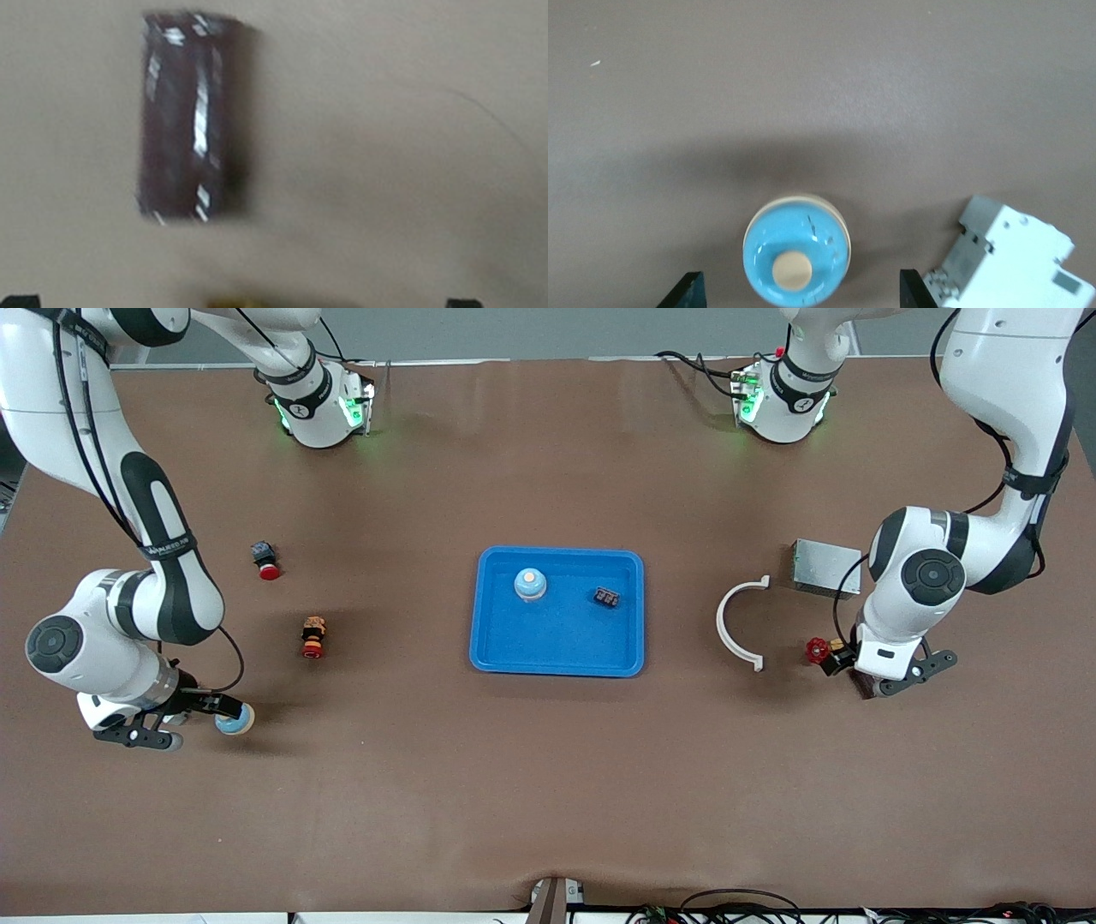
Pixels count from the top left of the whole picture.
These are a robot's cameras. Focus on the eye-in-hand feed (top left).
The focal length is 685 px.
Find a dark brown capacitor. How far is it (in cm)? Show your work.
Pixel: (189, 115)
Opposite edges: (185, 218), (194, 10)
Span in pixels = √((194 − 185)² + (218 − 10)²) = 208 px
Real span ≈ 6.3 cm
Distance = focal length × real span ÷ span in pixels = 685 × 6.3 ÷ 208 = 20.7 cm
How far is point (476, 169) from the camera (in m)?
0.209
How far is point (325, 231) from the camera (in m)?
0.219
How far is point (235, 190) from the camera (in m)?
0.225
